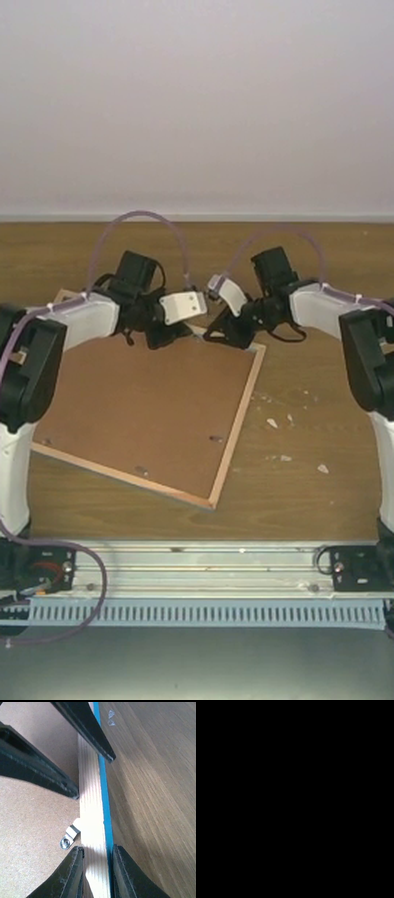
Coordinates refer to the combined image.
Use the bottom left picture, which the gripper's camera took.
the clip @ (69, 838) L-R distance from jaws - 2.0 centimetres to the left.
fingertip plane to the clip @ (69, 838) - 1.4 centimetres.
